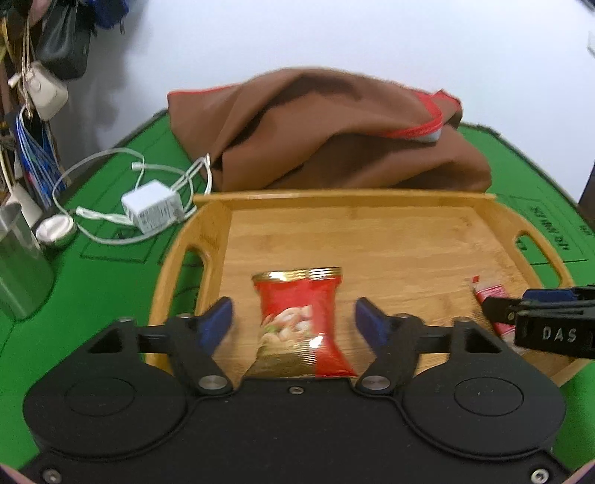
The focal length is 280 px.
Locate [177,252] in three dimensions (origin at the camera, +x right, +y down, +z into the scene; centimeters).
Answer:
(-9.0, 1.4, 19.6)

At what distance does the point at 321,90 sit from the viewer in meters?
0.287

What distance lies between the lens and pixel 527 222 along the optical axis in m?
0.234

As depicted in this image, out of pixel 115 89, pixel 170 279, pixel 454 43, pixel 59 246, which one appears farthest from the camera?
pixel 115 89

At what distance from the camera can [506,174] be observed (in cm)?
43.3

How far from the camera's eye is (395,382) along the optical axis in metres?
0.059

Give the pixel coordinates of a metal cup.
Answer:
(19, 268)

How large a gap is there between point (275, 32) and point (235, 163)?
1.710 feet

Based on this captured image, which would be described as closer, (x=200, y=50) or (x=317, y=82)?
(x=317, y=82)

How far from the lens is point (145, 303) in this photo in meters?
0.207

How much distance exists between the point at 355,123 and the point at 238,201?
0.142m

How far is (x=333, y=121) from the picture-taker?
0.248m

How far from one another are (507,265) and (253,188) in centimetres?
28.7

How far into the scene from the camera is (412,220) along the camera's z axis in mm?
282

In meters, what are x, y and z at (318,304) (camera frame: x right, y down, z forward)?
(0.013, 0.039, 0.153)

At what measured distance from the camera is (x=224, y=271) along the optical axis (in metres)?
0.226

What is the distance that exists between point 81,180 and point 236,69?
476mm

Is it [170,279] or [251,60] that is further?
[251,60]
